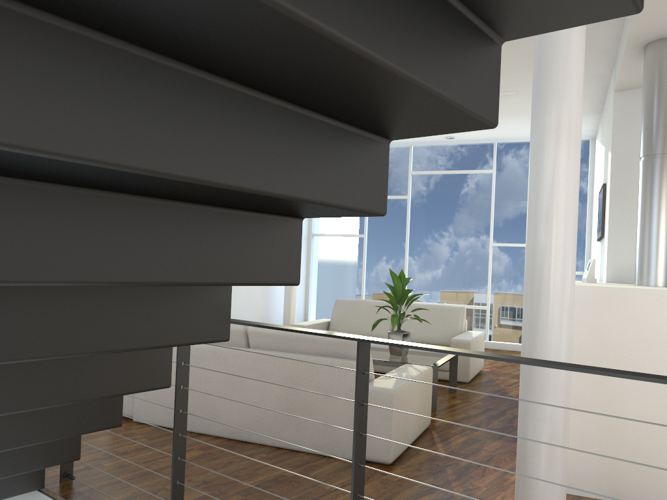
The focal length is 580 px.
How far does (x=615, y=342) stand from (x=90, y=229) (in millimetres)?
2036

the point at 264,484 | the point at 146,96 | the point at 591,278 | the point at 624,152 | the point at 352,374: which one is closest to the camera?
the point at 146,96

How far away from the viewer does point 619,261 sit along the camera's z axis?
13.3 ft

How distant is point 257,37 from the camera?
0.72 m

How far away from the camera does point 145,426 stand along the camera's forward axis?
302 cm

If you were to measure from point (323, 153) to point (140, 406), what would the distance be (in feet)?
7.93

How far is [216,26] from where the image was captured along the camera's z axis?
2.27 feet

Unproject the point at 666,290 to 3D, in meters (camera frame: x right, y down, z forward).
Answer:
(1.28, 0.10, 2.22)

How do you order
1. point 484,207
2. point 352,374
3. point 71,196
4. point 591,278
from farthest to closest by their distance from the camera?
point 484,207
point 591,278
point 352,374
point 71,196

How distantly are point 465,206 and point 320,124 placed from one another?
238 inches

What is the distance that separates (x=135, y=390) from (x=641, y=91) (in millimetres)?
3897

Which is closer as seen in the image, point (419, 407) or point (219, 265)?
point (219, 265)

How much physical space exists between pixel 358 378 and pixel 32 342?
27.9 inches

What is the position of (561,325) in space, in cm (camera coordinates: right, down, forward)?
(67, 18, 171)

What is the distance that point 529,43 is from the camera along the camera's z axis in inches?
150

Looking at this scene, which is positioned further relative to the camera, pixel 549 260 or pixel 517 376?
pixel 517 376

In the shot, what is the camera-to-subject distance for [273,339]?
9.34 feet

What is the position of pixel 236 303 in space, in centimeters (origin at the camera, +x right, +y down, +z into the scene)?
(-100, 40, 600)

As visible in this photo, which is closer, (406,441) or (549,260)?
(549,260)

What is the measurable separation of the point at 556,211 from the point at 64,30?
1.42m

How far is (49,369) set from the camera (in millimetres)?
1429

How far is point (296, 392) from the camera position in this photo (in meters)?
2.72

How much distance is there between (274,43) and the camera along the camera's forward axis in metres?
0.74
